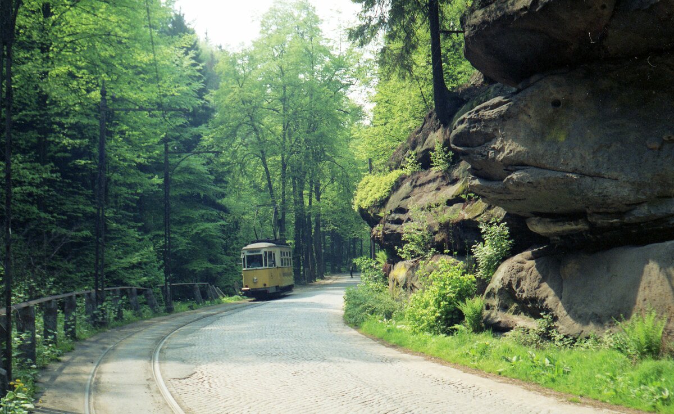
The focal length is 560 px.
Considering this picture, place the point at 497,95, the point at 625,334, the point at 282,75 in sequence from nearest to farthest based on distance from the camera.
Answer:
the point at 625,334
the point at 497,95
the point at 282,75

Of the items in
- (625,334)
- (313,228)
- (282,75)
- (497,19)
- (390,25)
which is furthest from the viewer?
(313,228)

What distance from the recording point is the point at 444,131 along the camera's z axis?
16891 mm

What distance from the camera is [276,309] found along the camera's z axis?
23.3 m

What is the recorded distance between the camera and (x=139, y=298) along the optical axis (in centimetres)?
2394

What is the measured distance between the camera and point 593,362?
8008 millimetres

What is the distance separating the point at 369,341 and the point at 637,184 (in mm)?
7589

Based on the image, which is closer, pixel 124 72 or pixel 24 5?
pixel 24 5

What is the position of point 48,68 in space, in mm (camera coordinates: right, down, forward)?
(-9680, -4628, 18672)

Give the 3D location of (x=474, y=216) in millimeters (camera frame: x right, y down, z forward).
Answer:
(3311, 237, 13414)

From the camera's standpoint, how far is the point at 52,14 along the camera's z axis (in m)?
21.0

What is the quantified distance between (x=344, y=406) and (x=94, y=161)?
1833 centimetres

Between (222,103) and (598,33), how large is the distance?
35.1 m

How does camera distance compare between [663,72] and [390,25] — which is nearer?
[663,72]

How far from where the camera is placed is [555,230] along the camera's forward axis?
9969 mm

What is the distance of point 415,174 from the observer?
18422 mm

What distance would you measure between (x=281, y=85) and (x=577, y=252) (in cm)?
3519

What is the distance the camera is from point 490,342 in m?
10.4

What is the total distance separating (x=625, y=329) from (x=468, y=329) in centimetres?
397

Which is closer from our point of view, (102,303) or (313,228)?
(102,303)

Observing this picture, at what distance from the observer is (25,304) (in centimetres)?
1034

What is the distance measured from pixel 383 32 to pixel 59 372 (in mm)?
12462

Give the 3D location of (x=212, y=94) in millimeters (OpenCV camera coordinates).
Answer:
(-9687, -8729, 43125)
